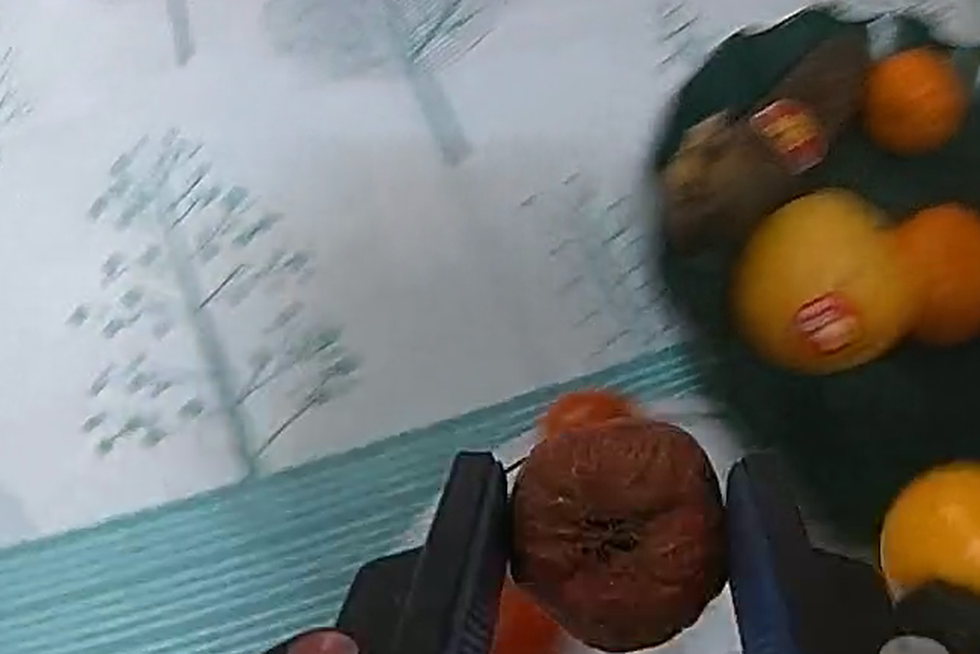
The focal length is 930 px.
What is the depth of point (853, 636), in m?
0.083
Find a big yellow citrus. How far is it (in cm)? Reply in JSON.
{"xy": [964, 523], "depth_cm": 15.0}
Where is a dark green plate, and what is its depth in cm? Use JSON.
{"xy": [853, 435], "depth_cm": 28.3}
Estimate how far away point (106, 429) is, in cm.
23.9
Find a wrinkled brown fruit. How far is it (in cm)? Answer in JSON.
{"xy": [619, 509], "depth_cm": 12.0}
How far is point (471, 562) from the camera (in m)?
0.097
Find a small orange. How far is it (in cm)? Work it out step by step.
Position in the image: (955, 251)
Edge pixels: (945, 204), (969, 341)
Size in pixels = sqrt((969 - 945)**2 + (341 - 204)**2) = 139 px
True size ~ 4.6 cm
Depth = focal length * true size / size in pixels = 930 * 4.6 / 139 = 30.8 cm
